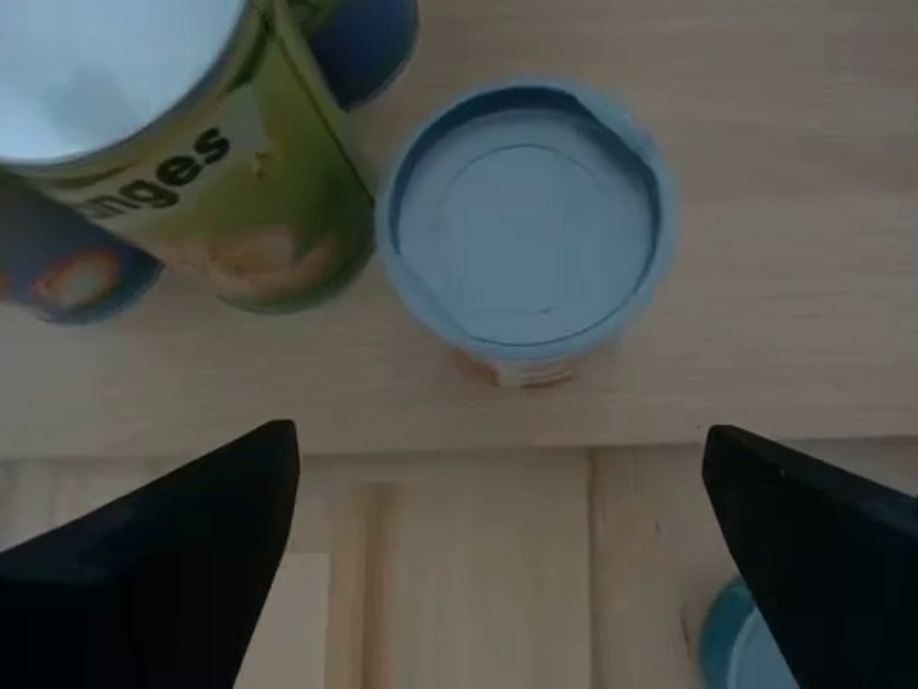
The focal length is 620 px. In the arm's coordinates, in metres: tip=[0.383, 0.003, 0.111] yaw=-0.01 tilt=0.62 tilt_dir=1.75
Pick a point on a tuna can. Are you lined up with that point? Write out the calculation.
Tuna can: pixel (524, 200)
Where the gripper would land if lowered straight down: (533, 487)
Offset right in the image ≈ 0.002 m
Offset up in the image ≈ 0.060 m
Image right, in the arm's axes = (cos(yaw), sin(yaw)) = (cos(-0.01), sin(-0.01)) = (1.000, -0.010)
Image up, in the arm's axes = (-sin(yaw), cos(yaw)) = (0.010, 1.000)
Move = offset right · image right + offset up · image up = 0.002 · (1.000, -0.010) + 0.060 · (0.010, 1.000) = (0.003, 0.060) m
Target = tip + move = (0.383, 0.003) + (0.003, 0.060) = (0.386, 0.063) m
Distance to move = √(0.003² + 0.060²) = 0.060 m
Lined up (within 0.02 m)? 0.060 ≥ 0.02, so no
